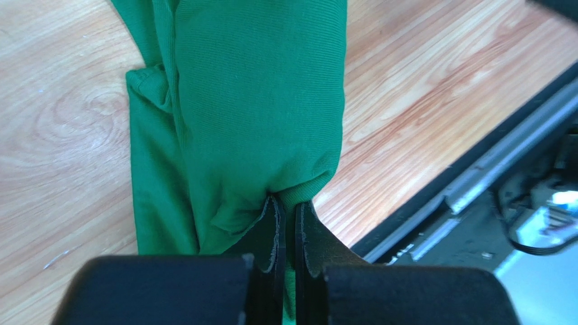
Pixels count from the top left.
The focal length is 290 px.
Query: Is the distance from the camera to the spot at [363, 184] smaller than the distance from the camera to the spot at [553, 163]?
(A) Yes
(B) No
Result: (A) Yes
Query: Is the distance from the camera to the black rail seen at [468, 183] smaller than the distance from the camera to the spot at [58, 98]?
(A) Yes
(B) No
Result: (B) No
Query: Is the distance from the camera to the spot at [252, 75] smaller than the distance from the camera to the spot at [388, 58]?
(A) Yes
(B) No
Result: (A) Yes
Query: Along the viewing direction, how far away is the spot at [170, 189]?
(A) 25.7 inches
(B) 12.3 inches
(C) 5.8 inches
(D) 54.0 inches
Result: (C) 5.8 inches
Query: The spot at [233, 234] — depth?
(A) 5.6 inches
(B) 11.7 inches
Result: (A) 5.6 inches
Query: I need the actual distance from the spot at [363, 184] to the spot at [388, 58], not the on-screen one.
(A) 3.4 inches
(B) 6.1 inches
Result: (A) 3.4 inches
